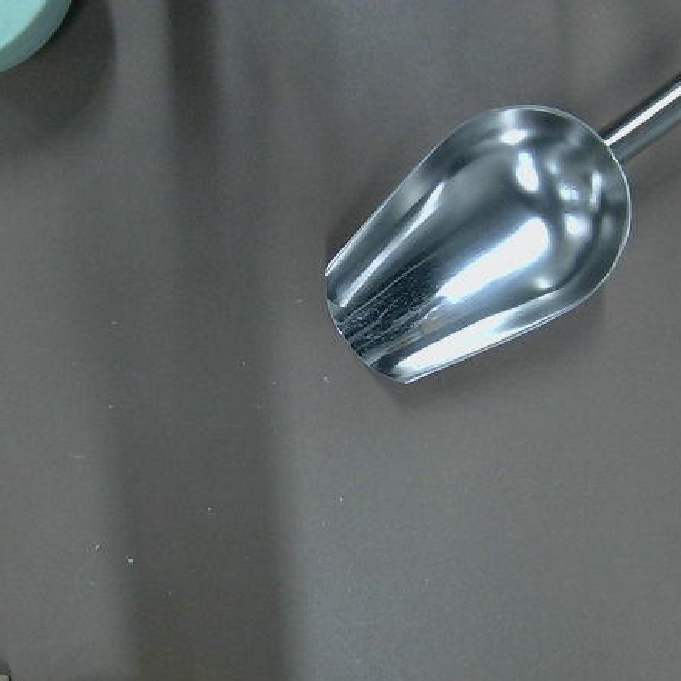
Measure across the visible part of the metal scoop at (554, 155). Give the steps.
True span ≈ 7.7 cm
Opposite edges: (507, 108), (629, 230)
Span in the image = √((629 − 507)² + (230 − 108)²) = 173 px
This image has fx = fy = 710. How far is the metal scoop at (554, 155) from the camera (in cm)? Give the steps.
Distance = focal length × true span ÷ span in the image = 710 × 7.7 ÷ 173 = 31.6 cm
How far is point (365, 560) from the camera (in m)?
0.377
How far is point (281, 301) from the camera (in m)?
0.374
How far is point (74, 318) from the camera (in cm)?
38.1
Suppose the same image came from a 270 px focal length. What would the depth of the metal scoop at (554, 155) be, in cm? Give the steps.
Distance = focal length × true span ÷ span in the image = 270 × 7.7 ÷ 173 = 12.0 cm
